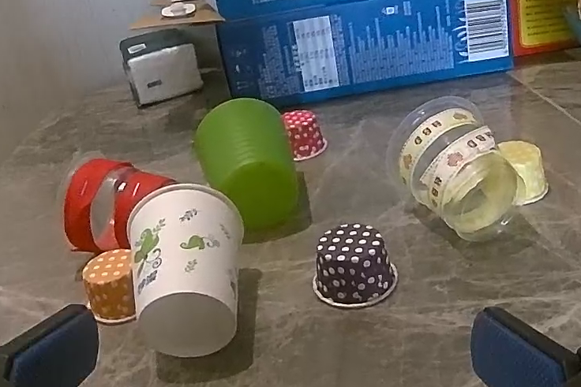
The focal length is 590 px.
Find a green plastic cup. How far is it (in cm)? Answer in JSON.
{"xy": [249, 159], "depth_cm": 38.9}
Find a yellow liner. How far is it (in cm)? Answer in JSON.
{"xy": [526, 165], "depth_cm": 37.0}
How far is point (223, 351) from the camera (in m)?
0.306
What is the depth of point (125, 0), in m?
0.788
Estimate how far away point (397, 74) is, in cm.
60.2
